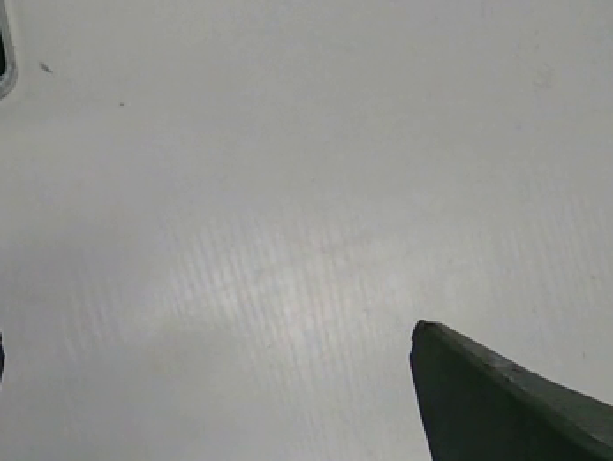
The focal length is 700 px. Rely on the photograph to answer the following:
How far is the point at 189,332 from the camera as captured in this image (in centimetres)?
28.5

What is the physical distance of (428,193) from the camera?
0.319 m

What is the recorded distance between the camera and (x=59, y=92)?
0.283 metres

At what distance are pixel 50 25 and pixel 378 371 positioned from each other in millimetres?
204

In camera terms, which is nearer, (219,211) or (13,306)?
(13,306)

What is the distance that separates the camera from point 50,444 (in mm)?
266

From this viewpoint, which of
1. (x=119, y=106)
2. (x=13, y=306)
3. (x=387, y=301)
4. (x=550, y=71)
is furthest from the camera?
(x=550, y=71)

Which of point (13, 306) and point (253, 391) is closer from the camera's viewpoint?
point (13, 306)

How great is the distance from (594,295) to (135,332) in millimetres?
209

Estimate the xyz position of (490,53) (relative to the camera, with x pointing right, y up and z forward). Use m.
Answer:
(0.083, 0.081, 0.335)

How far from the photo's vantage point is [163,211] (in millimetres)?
289

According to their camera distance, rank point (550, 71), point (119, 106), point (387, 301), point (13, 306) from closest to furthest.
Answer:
point (13, 306)
point (119, 106)
point (387, 301)
point (550, 71)

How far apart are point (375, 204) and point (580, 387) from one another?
0.125 meters

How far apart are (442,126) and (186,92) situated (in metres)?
0.116

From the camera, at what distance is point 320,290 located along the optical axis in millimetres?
302

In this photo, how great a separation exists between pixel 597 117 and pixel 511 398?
0.274 m

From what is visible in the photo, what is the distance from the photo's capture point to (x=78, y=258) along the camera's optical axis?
0.277 m

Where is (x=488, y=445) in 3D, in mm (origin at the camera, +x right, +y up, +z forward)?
(28, -34, 111)

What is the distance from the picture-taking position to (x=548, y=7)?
1.133 feet

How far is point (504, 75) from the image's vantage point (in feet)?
1.101

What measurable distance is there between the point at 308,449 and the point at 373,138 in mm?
138

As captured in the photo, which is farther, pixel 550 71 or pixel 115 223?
pixel 550 71

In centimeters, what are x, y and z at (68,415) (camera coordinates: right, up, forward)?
(-9.7, -7.5, 26.9)
